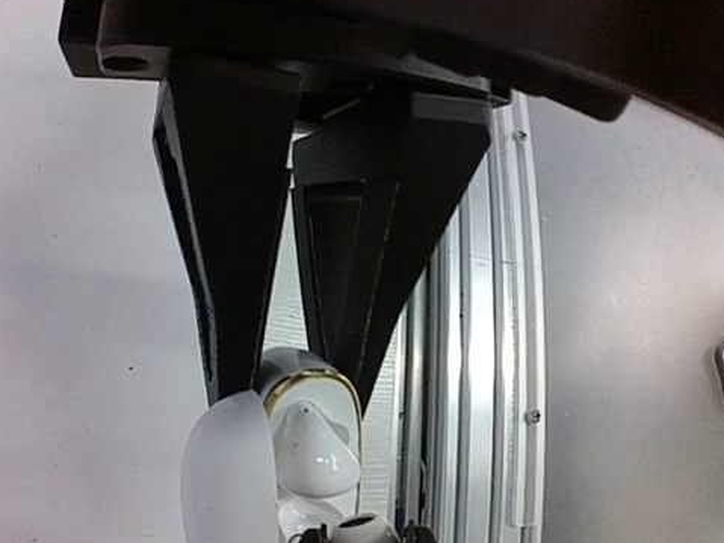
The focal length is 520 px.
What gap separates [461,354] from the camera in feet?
1.22

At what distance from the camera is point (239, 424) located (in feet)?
0.28

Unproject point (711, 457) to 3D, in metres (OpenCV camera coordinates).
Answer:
(0.375, 0.198, 0.440)

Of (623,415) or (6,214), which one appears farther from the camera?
(623,415)

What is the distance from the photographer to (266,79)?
74mm

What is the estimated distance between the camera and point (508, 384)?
0.38 meters

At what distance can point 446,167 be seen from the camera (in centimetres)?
9.3

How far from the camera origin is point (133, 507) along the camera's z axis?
27.4 centimetres

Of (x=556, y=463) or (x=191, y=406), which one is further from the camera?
(x=556, y=463)

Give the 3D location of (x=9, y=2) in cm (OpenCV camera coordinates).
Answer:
(-29.7, -22.9, 32.4)

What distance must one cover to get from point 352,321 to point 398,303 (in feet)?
0.03

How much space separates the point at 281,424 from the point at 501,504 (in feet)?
1.03

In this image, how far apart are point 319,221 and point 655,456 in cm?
44.6

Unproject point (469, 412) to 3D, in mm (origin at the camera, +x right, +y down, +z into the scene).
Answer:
(78, 102, 360)

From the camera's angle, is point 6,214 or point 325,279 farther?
point 6,214

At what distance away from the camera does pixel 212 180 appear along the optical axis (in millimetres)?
78

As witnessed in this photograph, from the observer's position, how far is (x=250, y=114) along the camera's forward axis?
0.249ft

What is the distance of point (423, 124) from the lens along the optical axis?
0.284 ft

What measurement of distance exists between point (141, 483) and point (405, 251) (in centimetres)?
26.8

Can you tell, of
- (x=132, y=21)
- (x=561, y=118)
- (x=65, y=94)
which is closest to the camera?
(x=132, y=21)

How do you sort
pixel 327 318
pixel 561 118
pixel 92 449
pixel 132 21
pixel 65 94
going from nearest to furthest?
pixel 132 21
pixel 327 318
pixel 92 449
pixel 65 94
pixel 561 118

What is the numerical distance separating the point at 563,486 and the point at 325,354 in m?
0.34

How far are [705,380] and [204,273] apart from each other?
55.9 centimetres
